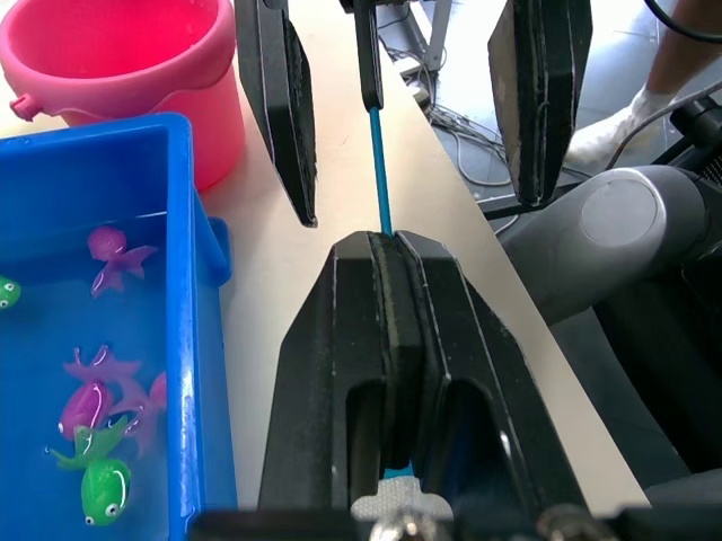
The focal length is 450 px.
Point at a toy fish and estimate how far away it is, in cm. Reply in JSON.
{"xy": [106, 241], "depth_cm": 22.6}
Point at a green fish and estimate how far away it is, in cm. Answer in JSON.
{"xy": [106, 478], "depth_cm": 17.1}
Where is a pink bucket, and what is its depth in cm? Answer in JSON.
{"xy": [84, 61], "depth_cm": 26.0}
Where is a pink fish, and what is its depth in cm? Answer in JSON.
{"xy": [88, 405], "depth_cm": 19.4}
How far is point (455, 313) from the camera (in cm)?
6.3
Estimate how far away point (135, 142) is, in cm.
21.0
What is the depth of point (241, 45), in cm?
10.6
